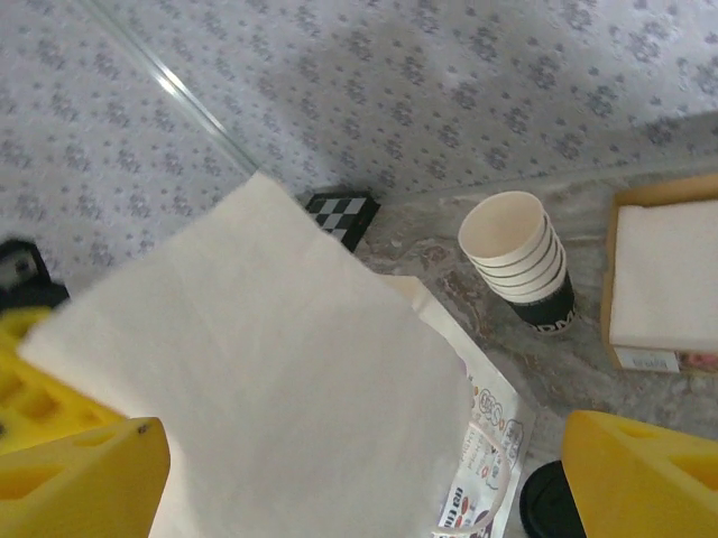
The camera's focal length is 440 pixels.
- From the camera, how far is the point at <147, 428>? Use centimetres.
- Maybe 8.6 centimetres.
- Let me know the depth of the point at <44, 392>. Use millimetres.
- Approximately 140 millimetres.
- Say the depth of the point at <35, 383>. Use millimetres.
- Depth: 140 millimetres.
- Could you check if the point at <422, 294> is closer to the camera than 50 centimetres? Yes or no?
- Yes.
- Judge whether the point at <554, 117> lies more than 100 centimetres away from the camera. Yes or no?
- No.
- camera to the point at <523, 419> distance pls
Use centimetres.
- Approximately 46.3 centimetres.
